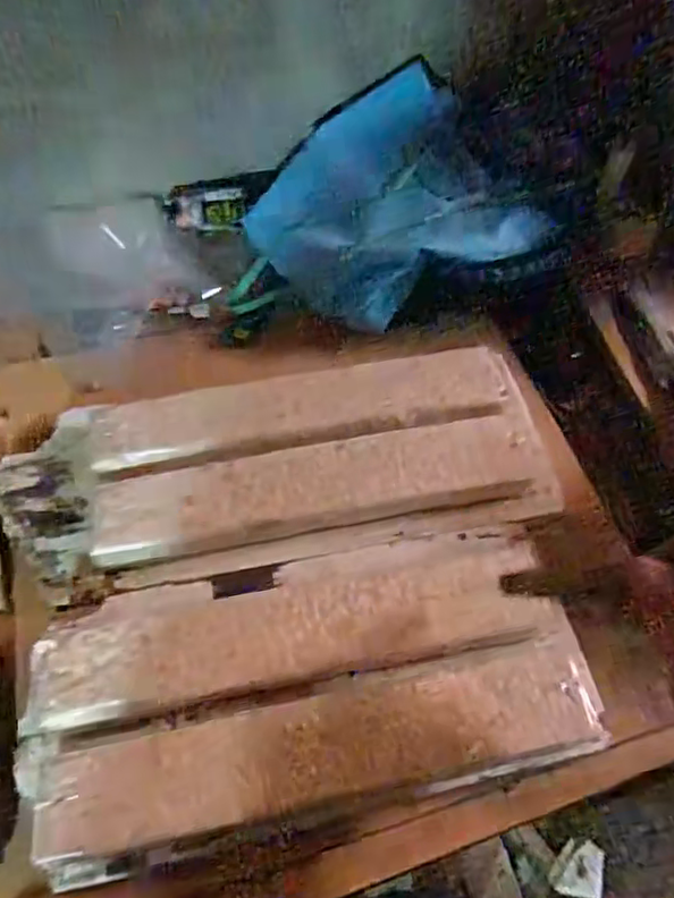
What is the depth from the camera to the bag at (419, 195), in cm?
72.0
